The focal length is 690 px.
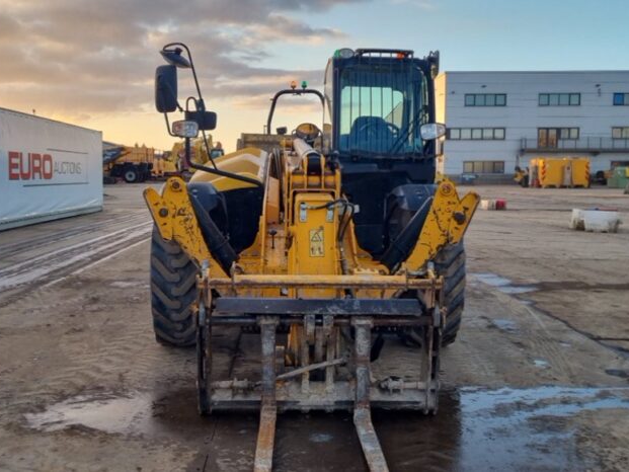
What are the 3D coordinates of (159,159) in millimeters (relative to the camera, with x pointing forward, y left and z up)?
(54378, 12209, 6025)

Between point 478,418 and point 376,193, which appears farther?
point 376,193

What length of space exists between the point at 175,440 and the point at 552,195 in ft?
128

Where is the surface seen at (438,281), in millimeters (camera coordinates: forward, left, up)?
(4497, -794, -290)

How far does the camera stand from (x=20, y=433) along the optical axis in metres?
4.44

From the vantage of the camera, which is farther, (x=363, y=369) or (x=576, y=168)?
(x=576, y=168)

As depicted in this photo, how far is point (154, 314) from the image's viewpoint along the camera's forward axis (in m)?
6.16

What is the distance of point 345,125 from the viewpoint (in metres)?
7.01

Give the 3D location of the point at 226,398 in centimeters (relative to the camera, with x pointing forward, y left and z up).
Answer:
(463, 59, -109)

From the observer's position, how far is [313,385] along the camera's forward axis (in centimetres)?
465

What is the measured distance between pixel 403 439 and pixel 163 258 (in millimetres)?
2645

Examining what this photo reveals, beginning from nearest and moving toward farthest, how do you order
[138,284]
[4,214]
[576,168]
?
[138,284]
[4,214]
[576,168]

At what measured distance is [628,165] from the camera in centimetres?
6213

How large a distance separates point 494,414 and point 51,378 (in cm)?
345

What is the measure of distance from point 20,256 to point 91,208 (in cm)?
1212

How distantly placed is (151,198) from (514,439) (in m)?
3.12

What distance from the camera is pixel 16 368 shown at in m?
5.81

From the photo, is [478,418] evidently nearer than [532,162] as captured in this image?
Yes

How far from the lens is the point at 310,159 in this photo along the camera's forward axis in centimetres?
544

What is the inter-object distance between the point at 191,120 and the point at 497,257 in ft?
31.4

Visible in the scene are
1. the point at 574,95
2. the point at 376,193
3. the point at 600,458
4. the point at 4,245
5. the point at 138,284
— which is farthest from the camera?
the point at 574,95

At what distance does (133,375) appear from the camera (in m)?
5.64

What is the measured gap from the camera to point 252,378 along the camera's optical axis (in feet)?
18.4
